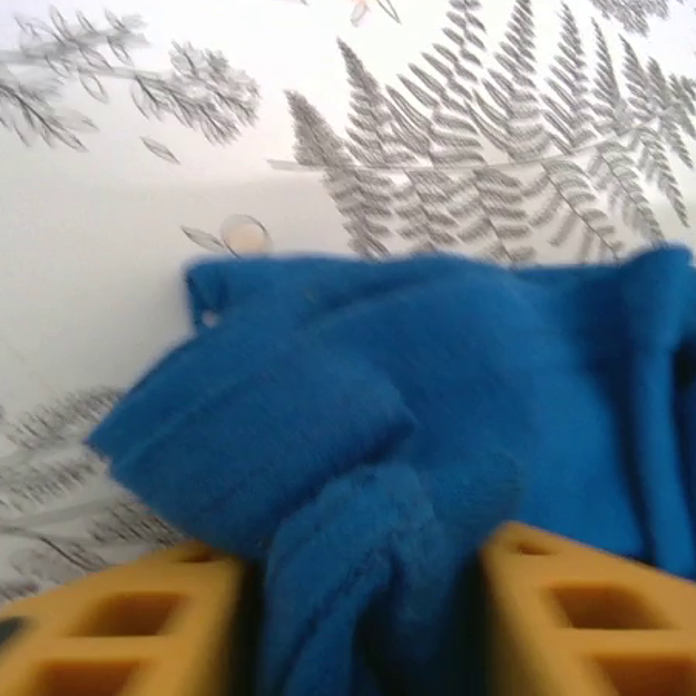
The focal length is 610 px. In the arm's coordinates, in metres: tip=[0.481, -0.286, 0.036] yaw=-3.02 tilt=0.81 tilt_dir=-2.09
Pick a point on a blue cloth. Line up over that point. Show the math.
Blue cloth: at (648, 409)
Where the gripper would land: (365, 551)
Gap right in the picture: about 0.043 m
Gap up in the picture: about 0.021 m
Picture right, in the arm's axes = (cos(yaw), sin(yaw)) = (cos(-3.02), sin(-3.02)) = (-0.993, -0.121)
Picture up, in the arm's axes = (-sin(yaw), cos(yaw)) = (0.121, -0.993)
Move = gap right * picture right + gap up * picture up = 0.043 * (-0.993, -0.121) + 0.021 * (0.121, -0.993) = (-0.040, -0.026) m
Target = tip + move = (0.481, -0.286) + (-0.040, -0.026) = (0.441, -0.312) m
Length of the move = sqrt((-0.040)^2 + (-0.026)^2) = 0.048 m
Lined up to begin with (within 0.02 m)? 0.048 >= 0.02, so no
